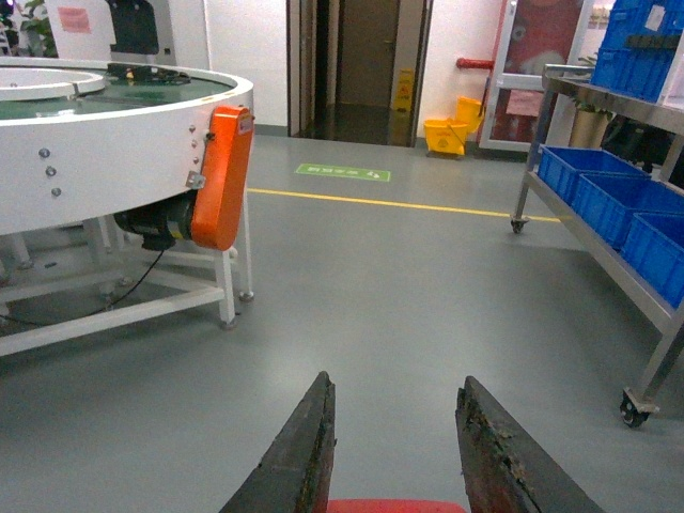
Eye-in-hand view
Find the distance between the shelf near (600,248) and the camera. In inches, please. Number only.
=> 63.9
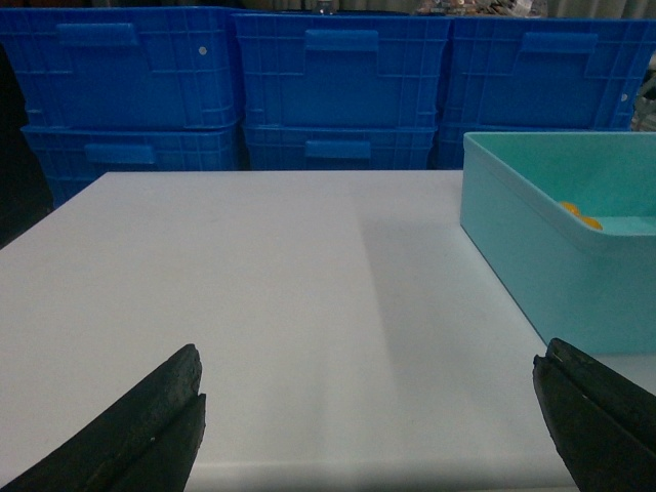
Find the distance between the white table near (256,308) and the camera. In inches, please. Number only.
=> 13.4
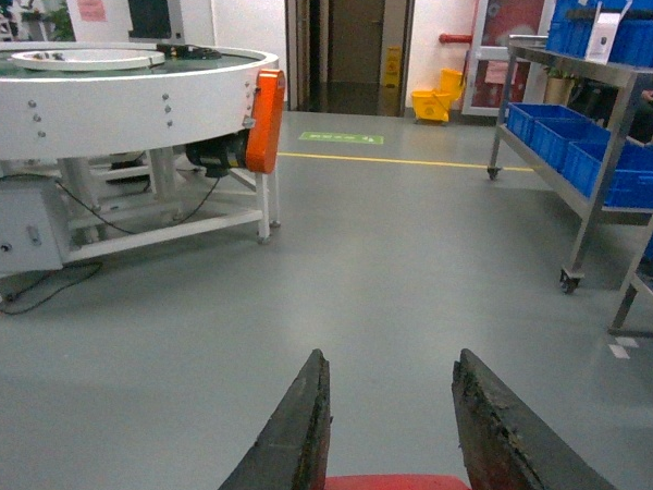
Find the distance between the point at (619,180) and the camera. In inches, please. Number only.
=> 64.9
